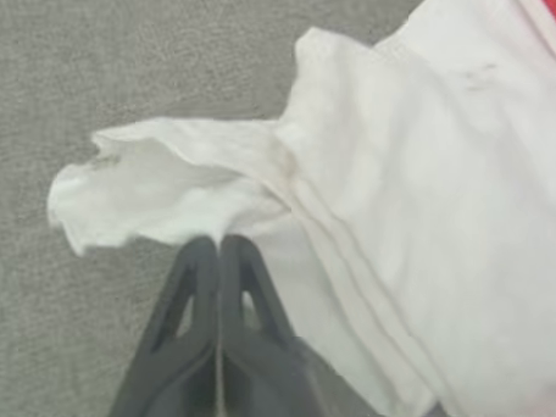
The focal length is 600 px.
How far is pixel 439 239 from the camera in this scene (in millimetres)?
137

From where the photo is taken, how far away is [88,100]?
21.3 cm

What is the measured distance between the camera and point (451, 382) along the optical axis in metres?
0.138

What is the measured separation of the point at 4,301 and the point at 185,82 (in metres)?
0.099

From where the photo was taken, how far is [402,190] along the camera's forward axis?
13.8 cm

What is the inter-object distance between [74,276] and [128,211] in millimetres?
62

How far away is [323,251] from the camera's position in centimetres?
13.1

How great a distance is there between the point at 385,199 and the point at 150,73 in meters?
0.120

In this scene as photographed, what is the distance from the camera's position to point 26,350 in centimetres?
17.4

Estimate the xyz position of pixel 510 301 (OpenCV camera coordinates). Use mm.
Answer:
(53, 21, 139)

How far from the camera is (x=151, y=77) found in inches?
8.63

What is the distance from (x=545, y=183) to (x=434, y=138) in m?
0.030

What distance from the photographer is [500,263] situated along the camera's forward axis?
0.139 metres

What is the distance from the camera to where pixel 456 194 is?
140mm

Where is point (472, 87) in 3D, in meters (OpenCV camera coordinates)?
(0.050, -0.032, 0.157)

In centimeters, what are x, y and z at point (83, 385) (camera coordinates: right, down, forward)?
(-5.7, 5.2, 17.1)

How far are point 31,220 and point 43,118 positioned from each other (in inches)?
1.59
